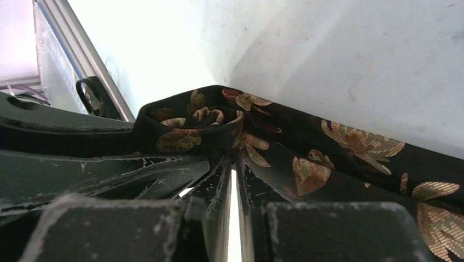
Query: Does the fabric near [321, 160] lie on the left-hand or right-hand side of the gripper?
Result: Hmm, right.
